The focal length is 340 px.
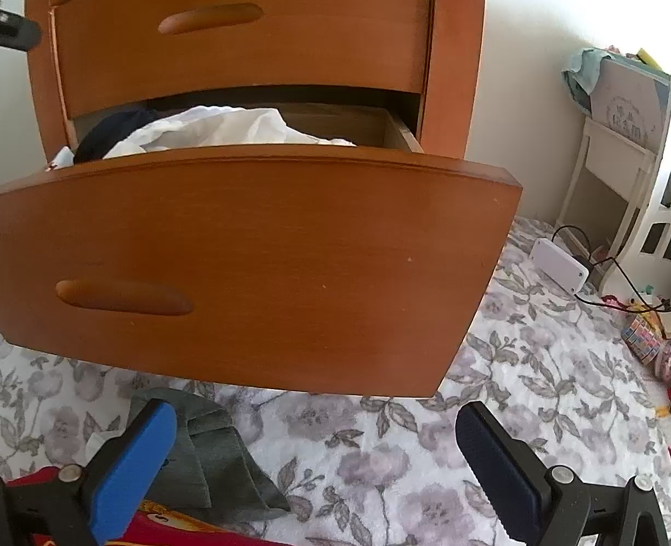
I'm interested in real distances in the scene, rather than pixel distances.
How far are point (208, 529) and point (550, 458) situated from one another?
340 millimetres

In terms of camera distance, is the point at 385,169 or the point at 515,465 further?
the point at 385,169

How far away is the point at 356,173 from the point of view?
117 mm

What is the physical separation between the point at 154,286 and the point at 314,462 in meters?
0.22

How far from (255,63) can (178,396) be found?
304mm

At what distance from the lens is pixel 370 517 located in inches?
9.22

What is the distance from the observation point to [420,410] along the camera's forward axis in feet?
1.06

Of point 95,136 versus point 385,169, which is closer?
point 385,169

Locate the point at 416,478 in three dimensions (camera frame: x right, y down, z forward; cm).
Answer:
(7.9, 18.8, 26.5)

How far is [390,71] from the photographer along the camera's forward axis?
0.26 metres

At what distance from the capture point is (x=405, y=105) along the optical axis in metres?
0.32

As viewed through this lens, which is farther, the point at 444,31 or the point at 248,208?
the point at 444,31

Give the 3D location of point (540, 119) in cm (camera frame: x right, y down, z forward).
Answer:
(44.8, -34.2, 58.1)

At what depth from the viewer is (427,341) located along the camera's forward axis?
0.17 metres

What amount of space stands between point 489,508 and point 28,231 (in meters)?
0.42

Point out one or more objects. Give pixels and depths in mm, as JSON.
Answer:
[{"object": "grey sock", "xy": [219, 465], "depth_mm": 246}]

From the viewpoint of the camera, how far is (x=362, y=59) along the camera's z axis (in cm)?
25.3

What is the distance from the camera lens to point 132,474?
0.06 meters
